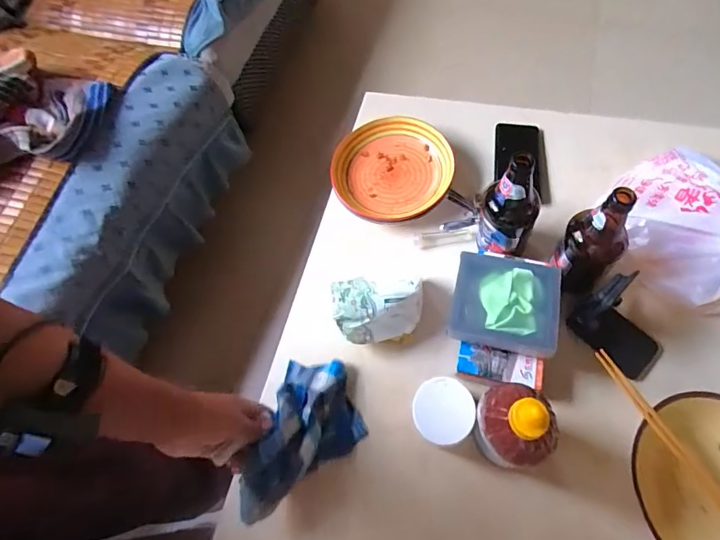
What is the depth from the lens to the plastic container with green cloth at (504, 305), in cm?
56.2
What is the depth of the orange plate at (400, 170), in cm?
74.4
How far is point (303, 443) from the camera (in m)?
0.480
